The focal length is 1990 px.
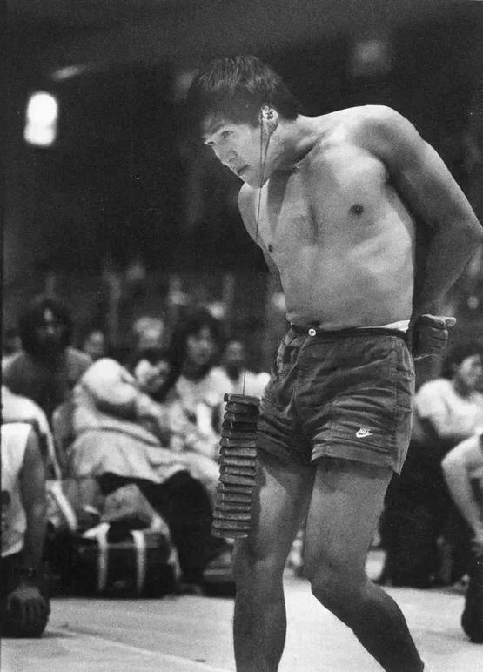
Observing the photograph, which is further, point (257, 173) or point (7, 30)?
point (7, 30)

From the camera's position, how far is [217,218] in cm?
502

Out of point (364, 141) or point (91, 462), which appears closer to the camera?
point (364, 141)

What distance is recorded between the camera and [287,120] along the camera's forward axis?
4.36 m

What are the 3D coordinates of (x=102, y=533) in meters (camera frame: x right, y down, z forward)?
(-0.40, 0.56, 5.66)

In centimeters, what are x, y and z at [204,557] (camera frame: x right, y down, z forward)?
(-10, 62, 559)

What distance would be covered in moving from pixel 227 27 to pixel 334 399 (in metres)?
1.20

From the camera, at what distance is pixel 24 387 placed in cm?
556

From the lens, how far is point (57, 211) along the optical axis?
211 inches

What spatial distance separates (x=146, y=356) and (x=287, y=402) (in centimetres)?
127

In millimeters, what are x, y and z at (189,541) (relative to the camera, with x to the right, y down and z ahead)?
(-147, 581, 5609)

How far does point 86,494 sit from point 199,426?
38 centimetres

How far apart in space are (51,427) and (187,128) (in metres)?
1.13

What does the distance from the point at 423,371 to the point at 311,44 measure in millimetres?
929

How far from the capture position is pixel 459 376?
5.20 meters

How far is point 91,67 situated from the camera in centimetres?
526

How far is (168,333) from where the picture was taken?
540 cm

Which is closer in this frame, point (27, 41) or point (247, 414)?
point (247, 414)

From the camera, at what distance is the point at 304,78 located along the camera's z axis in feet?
15.7

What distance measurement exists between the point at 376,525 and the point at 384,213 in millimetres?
671

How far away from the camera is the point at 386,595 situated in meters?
4.28
